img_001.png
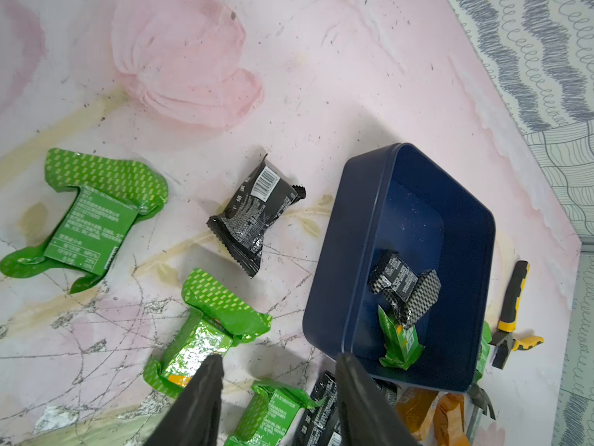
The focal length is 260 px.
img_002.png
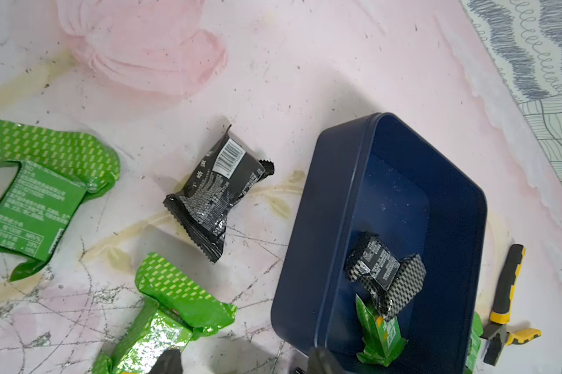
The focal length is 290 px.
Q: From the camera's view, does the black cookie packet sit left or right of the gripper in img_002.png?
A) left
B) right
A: B
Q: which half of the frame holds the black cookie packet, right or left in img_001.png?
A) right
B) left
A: A
